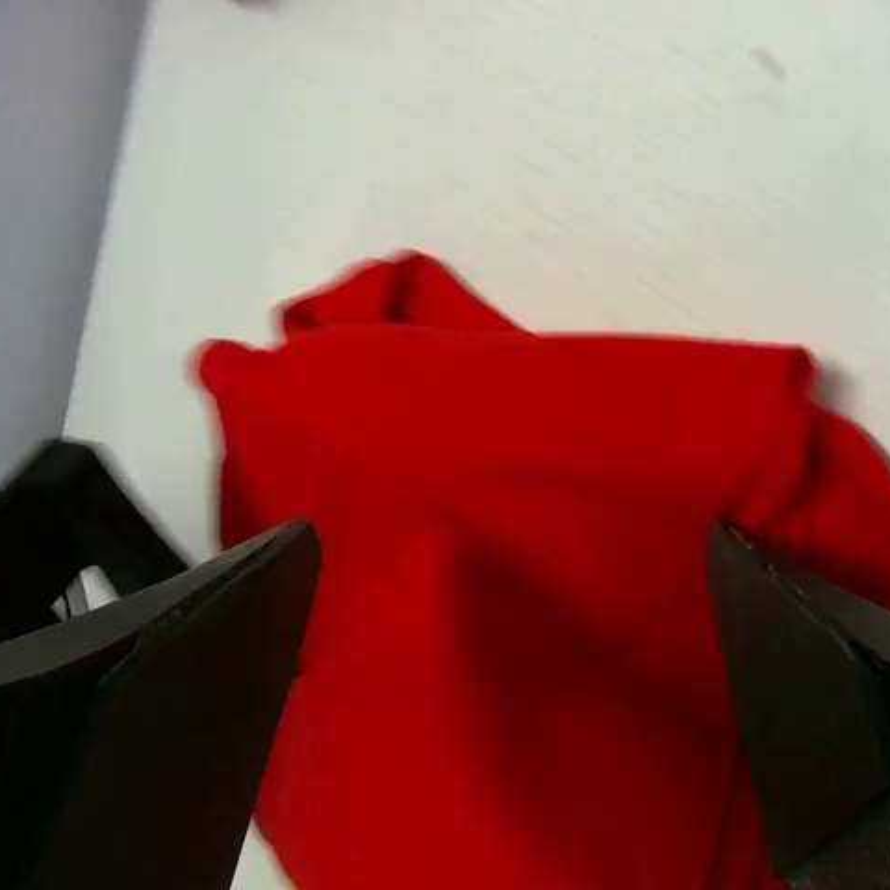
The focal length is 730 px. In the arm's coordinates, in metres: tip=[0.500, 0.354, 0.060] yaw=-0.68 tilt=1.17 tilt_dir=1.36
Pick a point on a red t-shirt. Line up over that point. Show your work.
Red t-shirt: pixel (507, 557)
Spot straight below the gripper: (577, 535)
Offset right in the picture ≈ -0.021 m
Offset up in the picture ≈ -0.006 m
Picture right, in the arm's axes = (cos(yaw), sin(yaw)) = (cos(-0.68), sin(-0.68)) = (0.778, -0.629)
Picture up, in the arm's axes = (-sin(yaw), cos(yaw)) = (0.629, 0.778)
Move = offset right * picture right + offset up * picture up = -0.021 * (0.778, -0.629) + (-0.006) * (0.629, 0.778) = (-0.020, 0.009) m
Goal = tip + move = (0.500, 0.354) + (-0.020, 0.009) = (0.480, 0.363) m
Length of the move = sqrt((-0.020)^2 + 0.009^2) = 0.022 m
Already lined up (within 0.02 m)? 0.022 >= 0.02, so no
